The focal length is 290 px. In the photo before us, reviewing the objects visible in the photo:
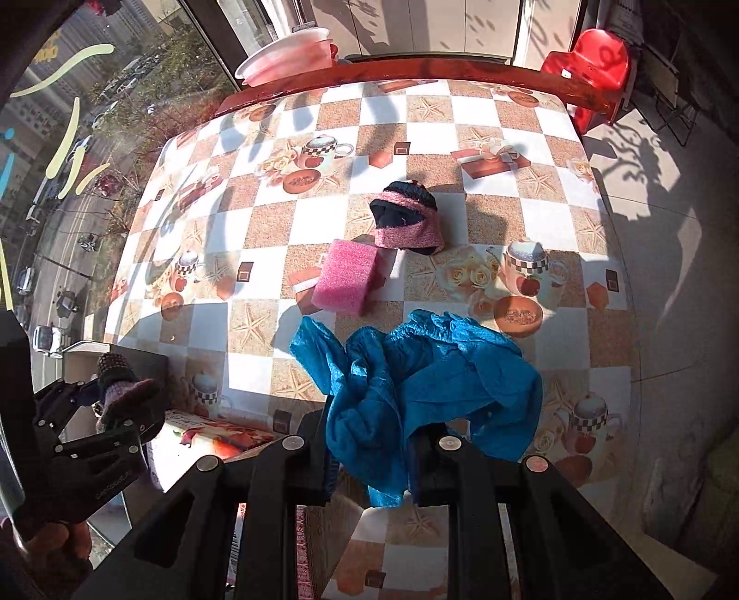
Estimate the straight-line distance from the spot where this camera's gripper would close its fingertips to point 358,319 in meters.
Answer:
0.152

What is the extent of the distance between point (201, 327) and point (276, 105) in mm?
379

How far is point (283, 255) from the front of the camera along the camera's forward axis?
1.005 feet

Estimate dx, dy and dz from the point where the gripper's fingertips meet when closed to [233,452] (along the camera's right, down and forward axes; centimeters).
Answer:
(-11.9, 8.0, 7.3)

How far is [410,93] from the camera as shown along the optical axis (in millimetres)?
325

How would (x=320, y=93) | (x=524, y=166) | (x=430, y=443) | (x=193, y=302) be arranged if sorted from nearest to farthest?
(x=430, y=443) < (x=524, y=166) < (x=193, y=302) < (x=320, y=93)

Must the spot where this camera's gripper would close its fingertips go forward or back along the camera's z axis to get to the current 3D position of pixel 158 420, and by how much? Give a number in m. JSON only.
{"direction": "forward", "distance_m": 0.032}

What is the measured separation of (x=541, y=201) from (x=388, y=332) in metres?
0.233

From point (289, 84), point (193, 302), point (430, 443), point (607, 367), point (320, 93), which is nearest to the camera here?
point (430, 443)

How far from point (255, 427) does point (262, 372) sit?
6.1cm

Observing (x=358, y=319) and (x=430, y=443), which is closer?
(x=430, y=443)

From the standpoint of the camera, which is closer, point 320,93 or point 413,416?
point 413,416

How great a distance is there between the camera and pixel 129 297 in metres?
0.348

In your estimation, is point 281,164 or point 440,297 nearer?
point 440,297

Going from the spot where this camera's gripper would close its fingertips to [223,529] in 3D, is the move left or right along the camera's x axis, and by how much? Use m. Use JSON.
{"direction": "left", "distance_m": 0.037}

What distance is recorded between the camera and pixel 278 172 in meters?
0.338

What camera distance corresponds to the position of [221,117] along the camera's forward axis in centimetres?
39.3

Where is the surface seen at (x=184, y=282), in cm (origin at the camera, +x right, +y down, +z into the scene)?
(-25.6, -4.6, 32.7)

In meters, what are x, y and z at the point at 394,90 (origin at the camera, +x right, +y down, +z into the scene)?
(0.033, -0.339, 0.330)

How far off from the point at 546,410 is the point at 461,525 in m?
0.238

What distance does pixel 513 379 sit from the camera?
0.286ft

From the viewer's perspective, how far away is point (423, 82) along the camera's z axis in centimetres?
32.7

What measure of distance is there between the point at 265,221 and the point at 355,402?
30.4 centimetres

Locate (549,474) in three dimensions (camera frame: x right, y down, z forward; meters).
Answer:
(0.047, 0.042, 0.056)

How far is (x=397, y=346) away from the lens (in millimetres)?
104

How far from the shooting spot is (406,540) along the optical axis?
0.217 meters

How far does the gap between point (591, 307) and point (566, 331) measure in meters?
0.044
